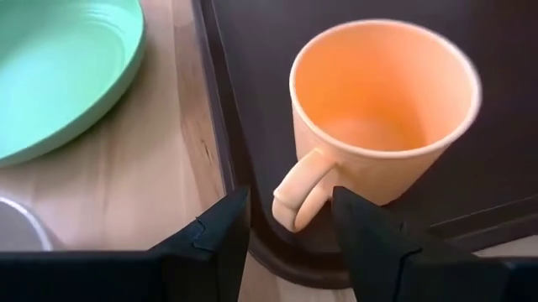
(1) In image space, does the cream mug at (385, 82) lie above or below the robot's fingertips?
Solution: Above.
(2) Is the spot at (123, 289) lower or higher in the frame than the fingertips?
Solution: Lower.
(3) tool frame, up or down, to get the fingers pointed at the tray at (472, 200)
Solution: Down.
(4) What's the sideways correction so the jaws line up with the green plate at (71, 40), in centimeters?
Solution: Left: 25.2 centimeters.
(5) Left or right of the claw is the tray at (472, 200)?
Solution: Right.
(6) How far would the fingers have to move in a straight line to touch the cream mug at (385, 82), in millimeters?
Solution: 110 millimeters.
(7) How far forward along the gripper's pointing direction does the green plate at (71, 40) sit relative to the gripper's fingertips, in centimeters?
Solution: 25.5 centimeters.
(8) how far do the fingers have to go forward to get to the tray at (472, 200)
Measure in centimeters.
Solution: 6.9 centimeters.
